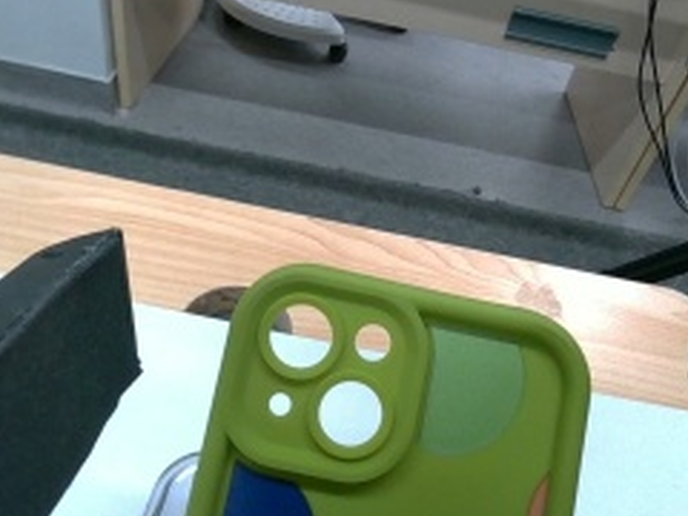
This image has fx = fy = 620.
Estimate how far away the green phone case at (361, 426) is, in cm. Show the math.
True span ≈ 7.7 cm
Endpoints: (212, 407), (579, 455)
Apparent span = √((579 − 212)² + (455 − 407)²) = 370 px
Distance from the camera = focal length × true span ÷ apparent span = 620 × 7.7 ÷ 370 = 12.9 cm
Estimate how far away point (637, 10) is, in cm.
118.4
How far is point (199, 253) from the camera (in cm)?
30.9
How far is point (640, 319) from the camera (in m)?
0.33
